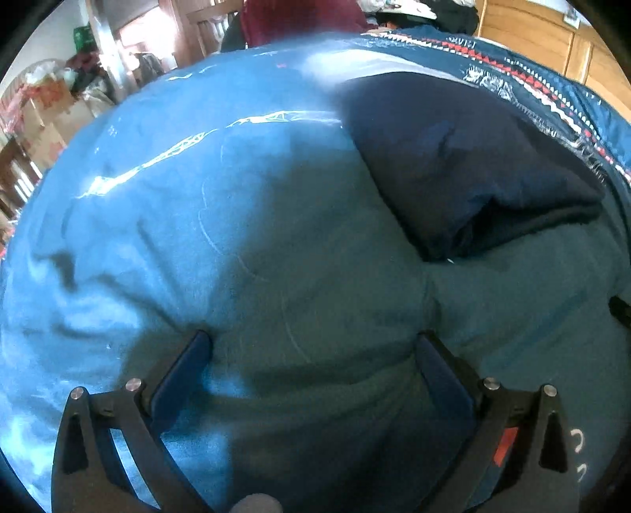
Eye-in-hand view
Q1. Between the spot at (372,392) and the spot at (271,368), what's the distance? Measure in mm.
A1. My estimate is 43 mm.

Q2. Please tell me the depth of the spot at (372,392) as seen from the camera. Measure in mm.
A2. 88 mm, roughly.

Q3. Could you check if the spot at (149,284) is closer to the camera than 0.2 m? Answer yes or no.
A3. Yes.

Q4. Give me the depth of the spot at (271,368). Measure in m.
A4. Close to 0.093 m.

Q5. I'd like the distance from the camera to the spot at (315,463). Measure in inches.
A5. Roughly 2.8 in.

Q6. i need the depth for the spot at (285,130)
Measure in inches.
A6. Approximately 7.2 in.

